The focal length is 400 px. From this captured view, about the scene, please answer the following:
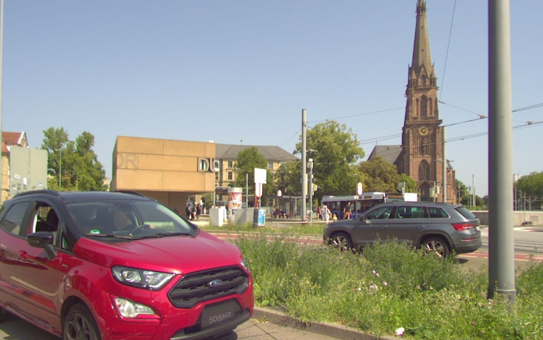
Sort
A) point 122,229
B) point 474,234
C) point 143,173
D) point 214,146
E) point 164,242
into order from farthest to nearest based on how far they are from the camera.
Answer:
1. point 214,146
2. point 143,173
3. point 474,234
4. point 122,229
5. point 164,242

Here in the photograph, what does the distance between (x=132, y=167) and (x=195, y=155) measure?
19.4 feet

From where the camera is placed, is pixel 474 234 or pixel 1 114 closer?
pixel 474 234

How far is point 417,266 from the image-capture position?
256 inches

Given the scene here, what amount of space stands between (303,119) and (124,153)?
1924 cm

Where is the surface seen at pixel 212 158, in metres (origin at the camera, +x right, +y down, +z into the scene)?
(-5.80, -1.09, 39.53)

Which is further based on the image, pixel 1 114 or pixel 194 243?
pixel 1 114

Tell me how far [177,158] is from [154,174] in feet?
8.51

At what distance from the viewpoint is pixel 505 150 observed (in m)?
5.20

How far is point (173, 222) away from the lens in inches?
190

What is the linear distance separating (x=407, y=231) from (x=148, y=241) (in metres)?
9.05

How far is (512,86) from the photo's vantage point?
5.21m

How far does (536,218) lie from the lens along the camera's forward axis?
131ft

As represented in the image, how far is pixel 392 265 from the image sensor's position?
6864 millimetres

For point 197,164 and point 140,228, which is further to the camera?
point 197,164

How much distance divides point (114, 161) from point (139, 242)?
39237mm

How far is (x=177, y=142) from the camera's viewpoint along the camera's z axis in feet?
126

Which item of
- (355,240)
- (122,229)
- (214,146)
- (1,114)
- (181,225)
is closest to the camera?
(181,225)

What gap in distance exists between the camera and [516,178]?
5127 mm

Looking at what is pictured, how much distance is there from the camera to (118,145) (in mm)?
36143

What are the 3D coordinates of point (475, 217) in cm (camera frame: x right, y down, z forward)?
(528, 121, 1057)

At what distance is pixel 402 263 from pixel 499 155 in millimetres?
2444

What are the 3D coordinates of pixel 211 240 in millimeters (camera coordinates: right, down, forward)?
(-681, 768, 4481)
